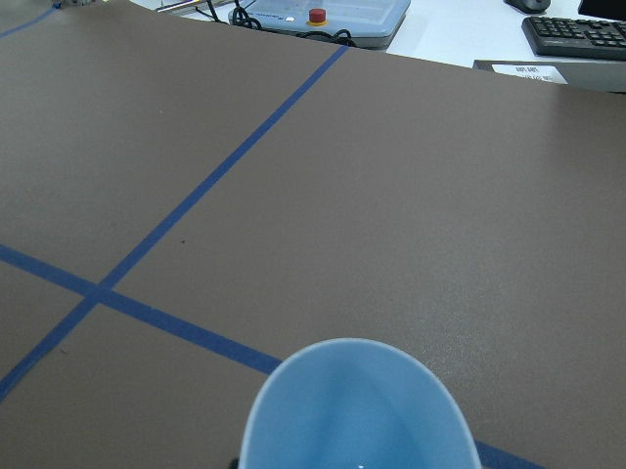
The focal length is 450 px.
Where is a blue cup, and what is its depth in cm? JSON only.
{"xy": [348, 403], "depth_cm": 15.2}
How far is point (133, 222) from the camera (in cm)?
31.5
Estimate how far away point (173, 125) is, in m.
0.405
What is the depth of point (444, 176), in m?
0.352
